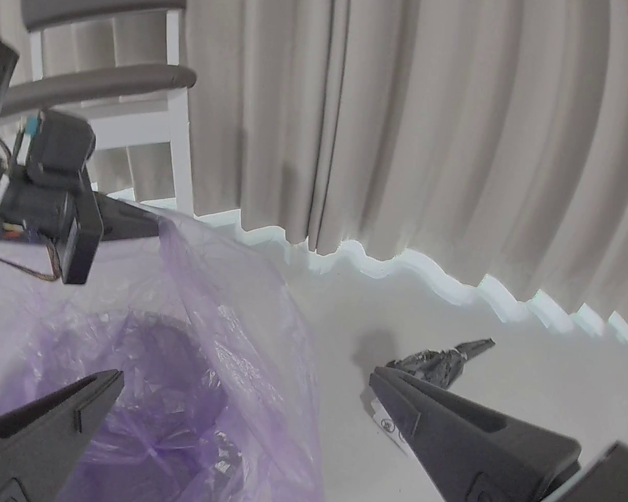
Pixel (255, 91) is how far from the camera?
540 mm

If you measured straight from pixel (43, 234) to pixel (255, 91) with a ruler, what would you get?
556 mm

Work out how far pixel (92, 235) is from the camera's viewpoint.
119 mm

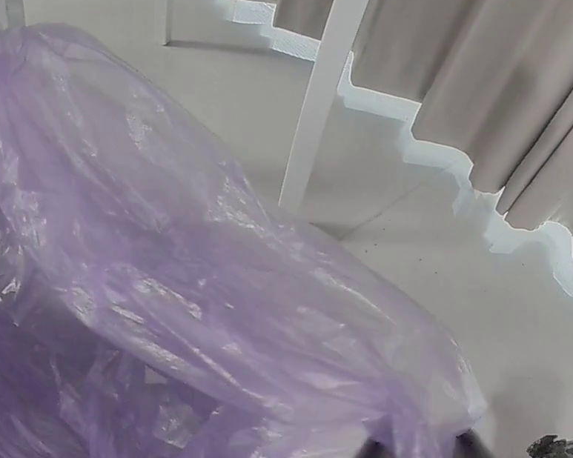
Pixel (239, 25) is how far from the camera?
840 mm

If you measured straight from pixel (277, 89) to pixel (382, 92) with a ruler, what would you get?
199 mm

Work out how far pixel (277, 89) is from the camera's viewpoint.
693 mm

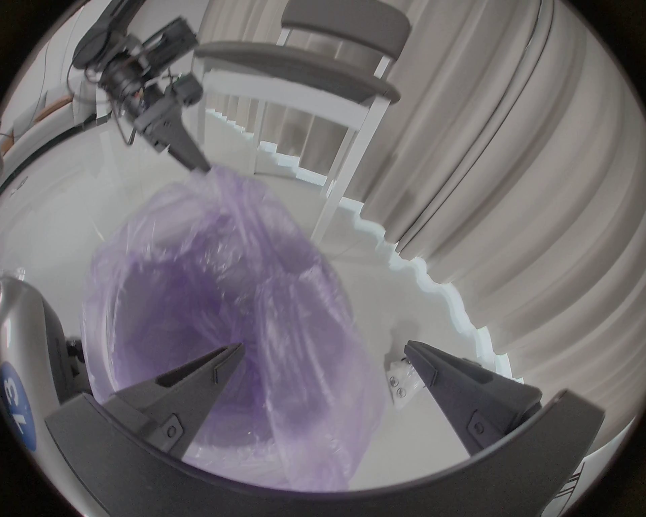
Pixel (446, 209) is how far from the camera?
451 mm

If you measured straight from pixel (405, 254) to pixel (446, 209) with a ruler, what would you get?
214 mm

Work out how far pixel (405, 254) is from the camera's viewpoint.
599 mm

